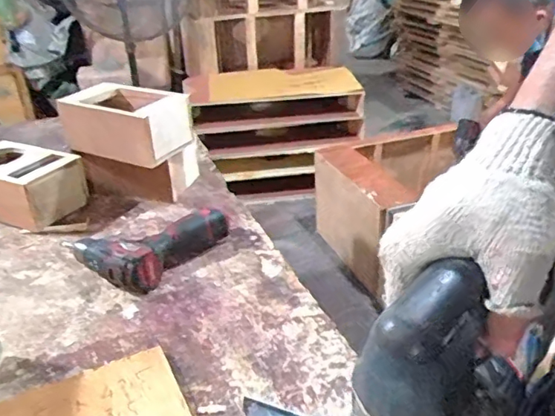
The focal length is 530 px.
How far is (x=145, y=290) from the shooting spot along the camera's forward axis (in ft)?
2.279

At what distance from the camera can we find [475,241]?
10.46 inches

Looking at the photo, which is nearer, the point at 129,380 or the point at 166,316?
the point at 129,380

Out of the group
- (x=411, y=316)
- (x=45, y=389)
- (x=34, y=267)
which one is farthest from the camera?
(x=34, y=267)

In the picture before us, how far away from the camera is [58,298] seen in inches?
27.66

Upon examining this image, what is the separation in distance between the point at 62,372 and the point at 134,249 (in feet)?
0.576

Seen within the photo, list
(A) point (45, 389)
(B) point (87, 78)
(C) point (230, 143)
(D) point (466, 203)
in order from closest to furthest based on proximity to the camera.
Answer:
(D) point (466, 203), (A) point (45, 389), (C) point (230, 143), (B) point (87, 78)

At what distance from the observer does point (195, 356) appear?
606 millimetres

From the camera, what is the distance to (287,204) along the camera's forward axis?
7.430 feet

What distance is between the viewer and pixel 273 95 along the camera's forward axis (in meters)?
2.293

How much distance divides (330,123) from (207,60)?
630 millimetres

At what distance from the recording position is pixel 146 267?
0.679 meters

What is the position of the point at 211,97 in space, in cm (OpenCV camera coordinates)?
(-29.2, -48.6, 231.8)

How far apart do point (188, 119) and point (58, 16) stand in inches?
84.10

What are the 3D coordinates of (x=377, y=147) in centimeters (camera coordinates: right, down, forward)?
(37.8, -22.8, 198.1)

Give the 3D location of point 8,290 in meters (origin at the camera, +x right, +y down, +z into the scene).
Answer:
(-0.367, 0.113, 0.717)

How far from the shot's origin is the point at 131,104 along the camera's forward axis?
3.139 ft

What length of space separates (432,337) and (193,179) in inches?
29.86

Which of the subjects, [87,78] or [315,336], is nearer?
[315,336]

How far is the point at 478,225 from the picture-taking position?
10.47 inches

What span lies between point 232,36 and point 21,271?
6.257ft

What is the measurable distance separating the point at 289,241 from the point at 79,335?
1.463 meters

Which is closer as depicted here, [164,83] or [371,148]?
[371,148]
